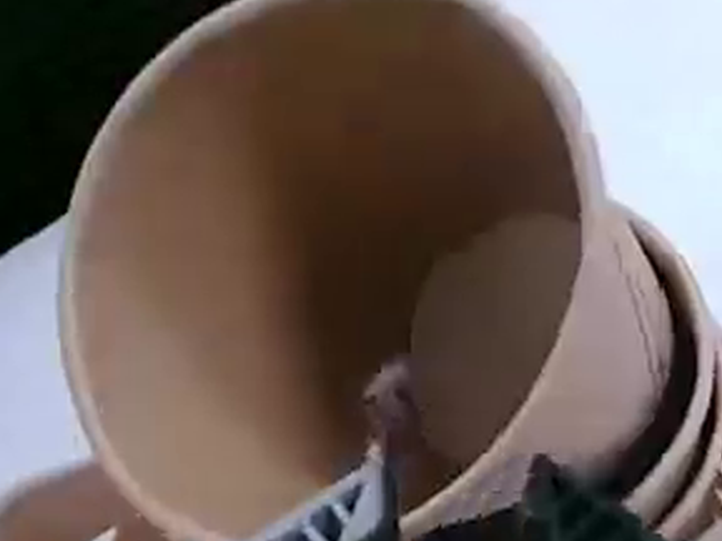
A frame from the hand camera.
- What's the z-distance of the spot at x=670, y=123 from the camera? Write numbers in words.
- four hundred two millimetres
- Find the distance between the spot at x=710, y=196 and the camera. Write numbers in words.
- three hundred eighty millimetres
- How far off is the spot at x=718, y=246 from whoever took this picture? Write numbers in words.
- three hundred sixty-nine millimetres
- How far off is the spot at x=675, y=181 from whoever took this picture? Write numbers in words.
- three hundred eighty-eight millimetres
